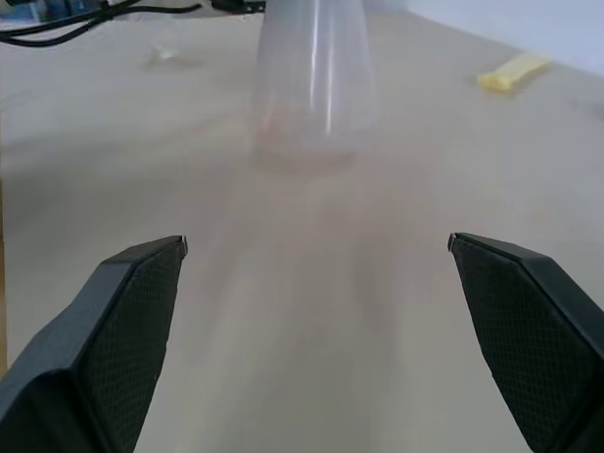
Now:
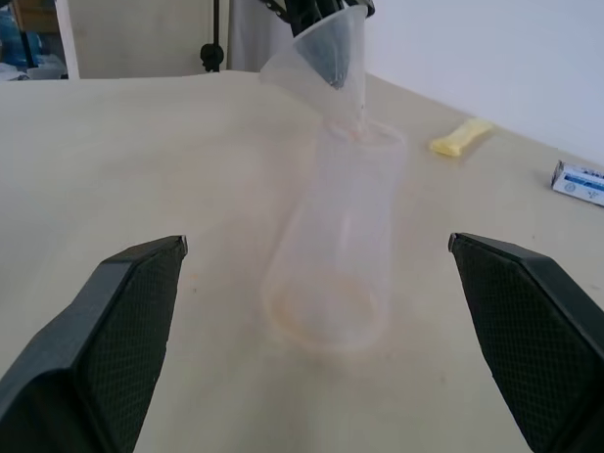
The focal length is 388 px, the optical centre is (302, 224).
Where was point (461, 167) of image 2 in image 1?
[510, 101]
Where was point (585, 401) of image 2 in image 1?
on the gripper
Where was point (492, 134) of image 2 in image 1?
[550, 69]
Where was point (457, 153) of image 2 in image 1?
[507, 87]
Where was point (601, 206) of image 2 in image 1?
out of view
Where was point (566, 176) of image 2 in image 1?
out of view
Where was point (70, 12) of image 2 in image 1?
out of view
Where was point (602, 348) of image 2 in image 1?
on the gripper
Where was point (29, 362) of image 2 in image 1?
on the gripper
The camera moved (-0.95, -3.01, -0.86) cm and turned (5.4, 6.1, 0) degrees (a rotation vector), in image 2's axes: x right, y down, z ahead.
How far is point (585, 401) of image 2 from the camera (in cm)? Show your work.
In image 1: it moves with the camera, so can't triangulate
Estimated depth ≈ 5.8 cm
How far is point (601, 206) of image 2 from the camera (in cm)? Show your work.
In image 1: out of view, so can't triangulate
Estimated depth ≈ 50.2 cm
